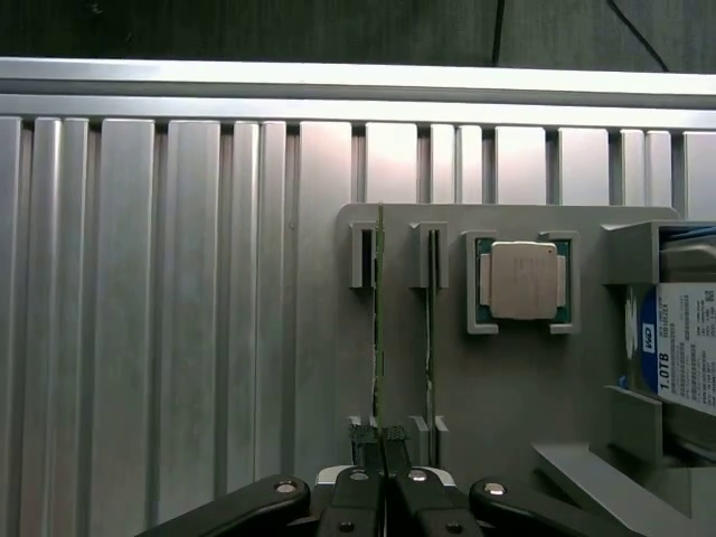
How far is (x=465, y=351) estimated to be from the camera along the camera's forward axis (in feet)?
0.838

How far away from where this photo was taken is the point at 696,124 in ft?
0.898

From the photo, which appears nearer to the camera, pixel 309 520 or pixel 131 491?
pixel 309 520

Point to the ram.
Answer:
(377,302)

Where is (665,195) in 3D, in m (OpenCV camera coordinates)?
(0.191, -0.049, 0.270)

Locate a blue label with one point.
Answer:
(649,339)

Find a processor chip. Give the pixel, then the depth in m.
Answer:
[524, 279], 0.244 m

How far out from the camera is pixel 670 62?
116.8cm

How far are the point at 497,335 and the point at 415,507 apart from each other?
18.6 centimetres

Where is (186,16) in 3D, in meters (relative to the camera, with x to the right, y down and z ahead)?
(-0.435, -0.656, 1.110)

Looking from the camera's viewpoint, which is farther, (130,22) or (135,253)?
(130,22)

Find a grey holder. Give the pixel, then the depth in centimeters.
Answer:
[449, 379], 25.5 centimeters

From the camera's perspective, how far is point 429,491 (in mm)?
91

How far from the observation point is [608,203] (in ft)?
0.880

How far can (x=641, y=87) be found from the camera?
0.900 feet

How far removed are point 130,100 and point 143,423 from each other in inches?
7.63

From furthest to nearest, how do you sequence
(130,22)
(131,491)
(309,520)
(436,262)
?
(130,22) > (131,491) > (436,262) > (309,520)

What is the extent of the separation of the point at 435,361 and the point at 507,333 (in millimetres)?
45

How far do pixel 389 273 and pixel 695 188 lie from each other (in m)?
0.199

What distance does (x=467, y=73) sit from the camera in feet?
0.890

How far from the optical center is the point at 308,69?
0.880 ft
